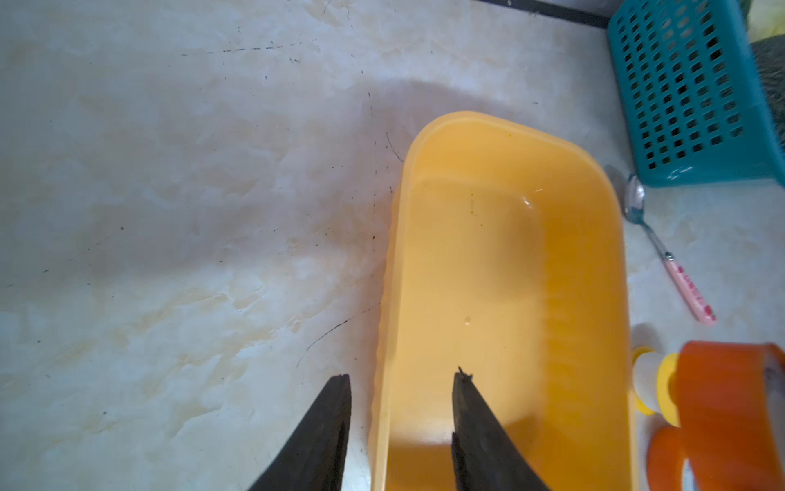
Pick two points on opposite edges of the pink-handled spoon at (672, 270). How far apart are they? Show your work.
Real size ≈ 16.1 cm
Edge pixels: (625, 186), (702, 323)
Size in pixels = √((702 − 625)² + (323 − 186)²) = 157 px
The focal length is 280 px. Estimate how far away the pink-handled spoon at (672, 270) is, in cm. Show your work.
Depth = focal length × real size / size in pixels = 280 × 16.1 / 157 = 28.7 cm
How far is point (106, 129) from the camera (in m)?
0.161
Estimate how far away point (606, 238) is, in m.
0.202
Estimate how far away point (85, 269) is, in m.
0.149
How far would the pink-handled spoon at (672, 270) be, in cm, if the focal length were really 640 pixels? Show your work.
Depth = focal length × real size / size in pixels = 640 × 16.1 / 157 = 65.6 cm
